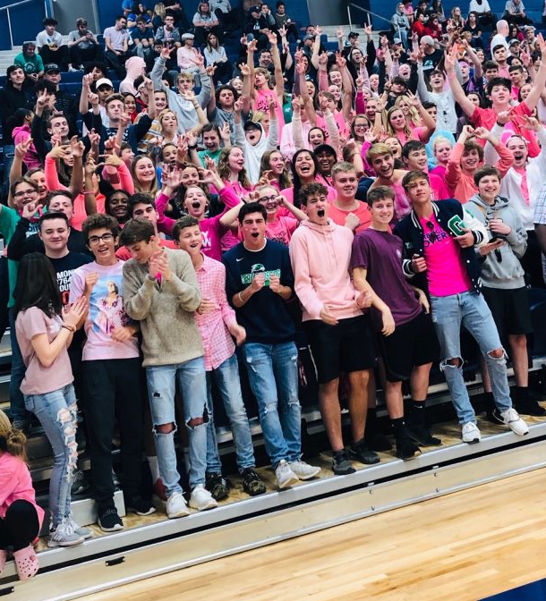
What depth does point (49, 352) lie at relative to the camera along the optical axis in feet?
13.6

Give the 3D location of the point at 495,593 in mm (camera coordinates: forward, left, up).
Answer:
(3419, -897, -1180)

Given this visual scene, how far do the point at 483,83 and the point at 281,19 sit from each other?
17.6ft

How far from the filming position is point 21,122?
7621 mm

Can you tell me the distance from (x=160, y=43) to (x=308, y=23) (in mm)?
6671

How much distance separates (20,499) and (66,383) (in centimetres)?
60

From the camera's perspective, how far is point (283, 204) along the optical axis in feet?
17.5

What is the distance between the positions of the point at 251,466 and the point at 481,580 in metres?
1.45

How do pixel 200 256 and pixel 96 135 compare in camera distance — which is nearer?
pixel 200 256

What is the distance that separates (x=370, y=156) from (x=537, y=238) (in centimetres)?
130

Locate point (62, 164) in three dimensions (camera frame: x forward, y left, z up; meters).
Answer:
(5.79, 1.44, 0.93)

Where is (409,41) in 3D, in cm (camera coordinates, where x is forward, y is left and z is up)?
(1331, -218, 414)

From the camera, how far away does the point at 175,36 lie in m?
12.2

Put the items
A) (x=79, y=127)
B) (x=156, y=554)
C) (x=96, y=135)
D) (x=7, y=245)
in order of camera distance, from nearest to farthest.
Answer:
(x=156, y=554) → (x=7, y=245) → (x=96, y=135) → (x=79, y=127)

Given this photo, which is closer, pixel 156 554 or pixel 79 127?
pixel 156 554

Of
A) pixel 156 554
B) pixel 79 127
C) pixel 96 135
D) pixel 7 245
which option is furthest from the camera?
pixel 79 127

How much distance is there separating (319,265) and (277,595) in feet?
5.93

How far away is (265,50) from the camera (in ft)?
38.6

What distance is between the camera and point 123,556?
414 cm

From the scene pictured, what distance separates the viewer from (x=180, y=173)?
17.1 feet

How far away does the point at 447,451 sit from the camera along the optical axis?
15.9ft

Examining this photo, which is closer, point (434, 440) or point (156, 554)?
point (156, 554)

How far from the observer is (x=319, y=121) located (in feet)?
24.3
